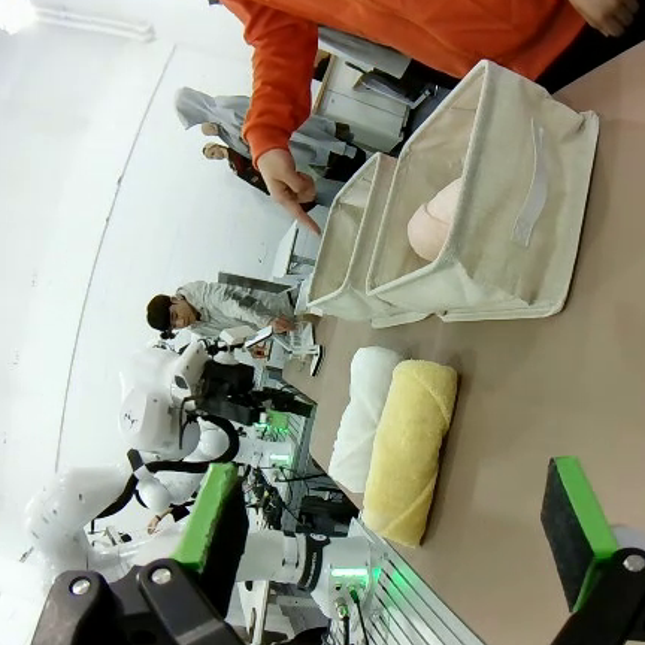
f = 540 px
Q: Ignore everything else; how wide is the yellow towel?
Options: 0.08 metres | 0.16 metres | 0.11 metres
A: 0.08 metres
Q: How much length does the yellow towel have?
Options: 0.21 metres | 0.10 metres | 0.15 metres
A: 0.21 metres
